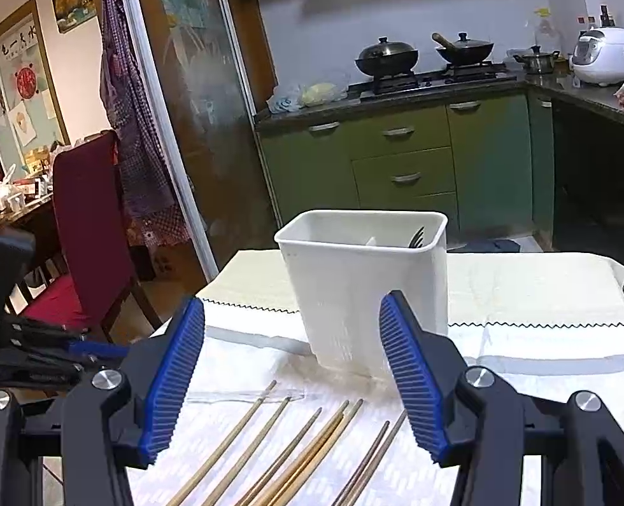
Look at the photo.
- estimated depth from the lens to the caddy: 0.314m
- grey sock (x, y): No grey sock in view
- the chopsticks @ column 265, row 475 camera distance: 0.296m
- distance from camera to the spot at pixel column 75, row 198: 1.045m
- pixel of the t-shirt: Not in the image
